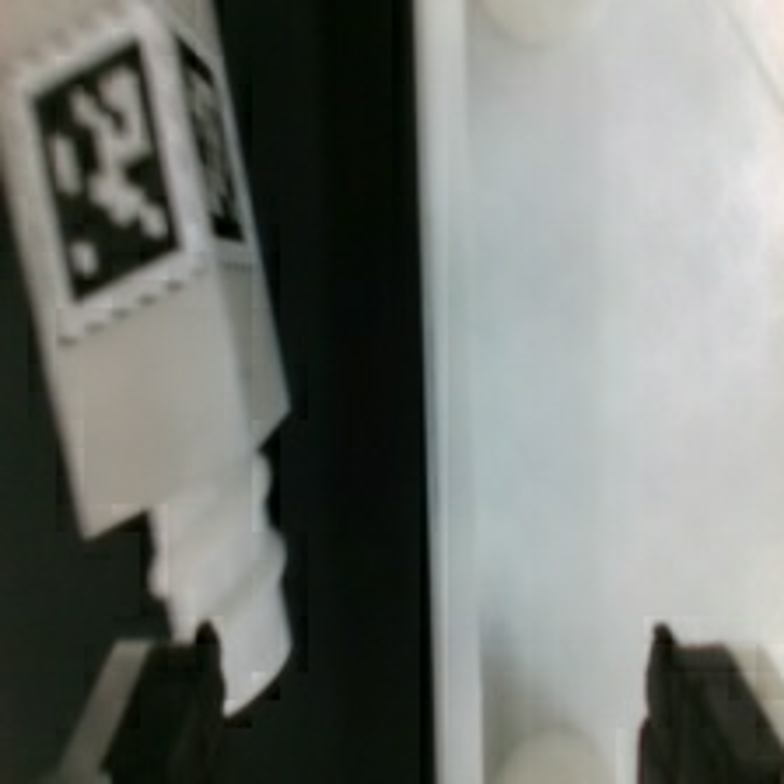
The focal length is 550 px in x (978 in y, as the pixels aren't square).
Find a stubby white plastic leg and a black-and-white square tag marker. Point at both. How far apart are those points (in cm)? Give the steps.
Stubby white plastic leg: at (218, 558), depth ≈ 10.3 cm
Black-and-white square tag marker: at (96, 127), depth ≈ 9.0 cm
Gap in the image plane ≈ 4.5 cm
Depth gap = 10.3 - 9.0 = 1.3 cm
Total distance = √(gap in the image plane² + depth gap²) = √(4.5² + 1.3²) = 4.7 cm
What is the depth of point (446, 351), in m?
0.119
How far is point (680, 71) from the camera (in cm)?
11.5
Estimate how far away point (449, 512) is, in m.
0.121
